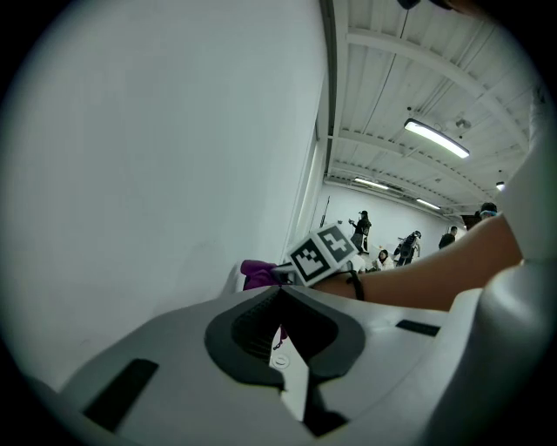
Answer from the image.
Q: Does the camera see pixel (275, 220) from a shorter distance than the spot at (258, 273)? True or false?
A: false
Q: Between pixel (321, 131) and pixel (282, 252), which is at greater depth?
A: pixel (321, 131)
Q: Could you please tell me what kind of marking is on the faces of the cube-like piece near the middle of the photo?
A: Black and white square marker patterns
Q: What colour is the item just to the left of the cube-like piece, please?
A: Purple
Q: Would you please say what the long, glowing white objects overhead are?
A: They are ceiling lights.
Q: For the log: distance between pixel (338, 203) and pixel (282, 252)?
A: about 4.407 meters
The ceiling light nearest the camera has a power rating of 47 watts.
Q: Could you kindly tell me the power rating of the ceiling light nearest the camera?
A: The ceiling light nearest the camera is rated at 47 watts.
